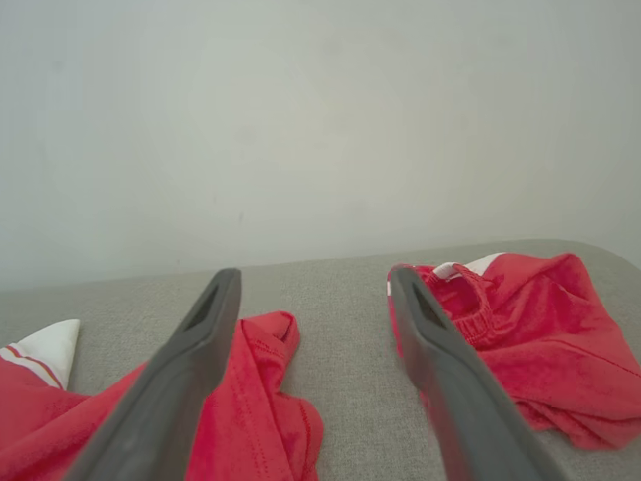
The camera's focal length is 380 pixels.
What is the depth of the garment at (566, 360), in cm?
24.3
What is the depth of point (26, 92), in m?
0.477
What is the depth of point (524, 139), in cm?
50.8
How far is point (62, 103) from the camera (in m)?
0.485
